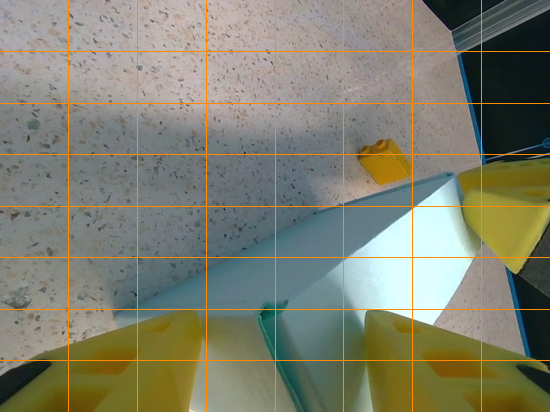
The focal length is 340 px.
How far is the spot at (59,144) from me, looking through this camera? 5.7 inches
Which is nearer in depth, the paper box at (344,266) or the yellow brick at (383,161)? the paper box
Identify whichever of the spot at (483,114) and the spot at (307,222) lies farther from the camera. the spot at (483,114)
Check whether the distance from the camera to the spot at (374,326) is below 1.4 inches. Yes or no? no
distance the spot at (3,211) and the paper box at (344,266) 5.1 inches
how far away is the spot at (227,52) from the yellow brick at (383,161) 6.4 inches
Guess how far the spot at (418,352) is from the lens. 2.6 inches
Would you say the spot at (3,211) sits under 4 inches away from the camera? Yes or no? no
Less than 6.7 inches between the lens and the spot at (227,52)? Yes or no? no
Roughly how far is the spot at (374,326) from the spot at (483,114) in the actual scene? 28.6 inches
